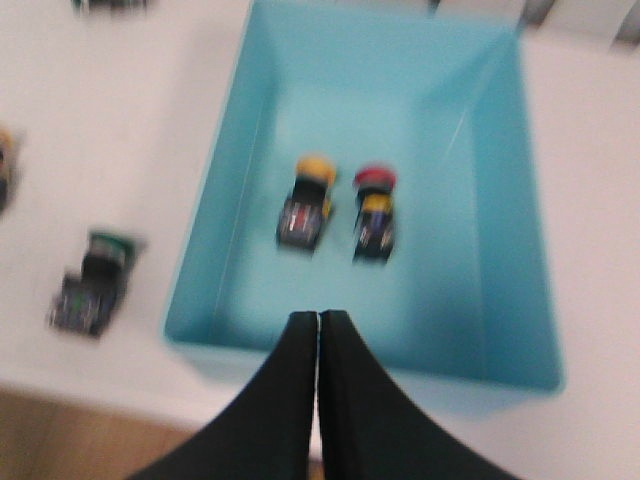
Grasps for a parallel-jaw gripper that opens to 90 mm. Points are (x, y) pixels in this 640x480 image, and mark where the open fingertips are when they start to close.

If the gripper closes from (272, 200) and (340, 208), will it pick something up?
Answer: Yes

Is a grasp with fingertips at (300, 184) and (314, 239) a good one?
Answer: No

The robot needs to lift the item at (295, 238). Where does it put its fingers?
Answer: [[276, 202], [338, 219]]

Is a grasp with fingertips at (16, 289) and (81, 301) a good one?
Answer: No

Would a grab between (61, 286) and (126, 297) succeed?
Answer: Yes

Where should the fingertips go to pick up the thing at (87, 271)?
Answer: [[52, 285], [138, 288]]

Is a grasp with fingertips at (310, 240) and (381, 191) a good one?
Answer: No

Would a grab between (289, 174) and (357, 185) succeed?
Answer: No

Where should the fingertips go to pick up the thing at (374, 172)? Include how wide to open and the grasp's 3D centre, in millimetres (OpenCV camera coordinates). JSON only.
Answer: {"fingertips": [[341, 217], [398, 223]], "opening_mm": 51, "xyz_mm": [47, -7, 434]}

